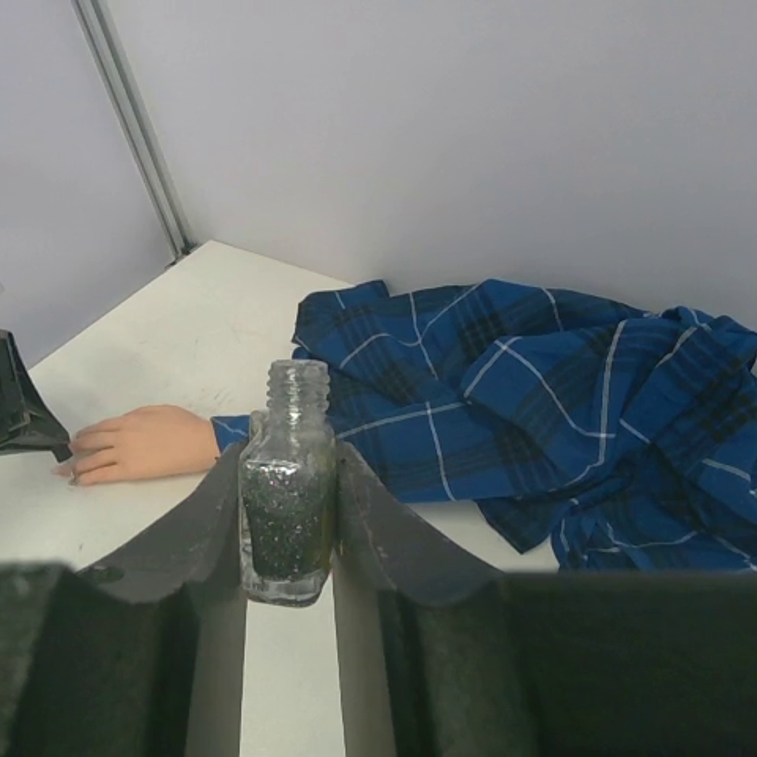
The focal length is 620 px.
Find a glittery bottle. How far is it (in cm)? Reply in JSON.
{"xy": [287, 461], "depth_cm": 10.8}
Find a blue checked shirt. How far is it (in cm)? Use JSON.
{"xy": [614, 429], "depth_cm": 42.6}
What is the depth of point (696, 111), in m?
0.39
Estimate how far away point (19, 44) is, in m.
0.70
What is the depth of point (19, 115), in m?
0.73
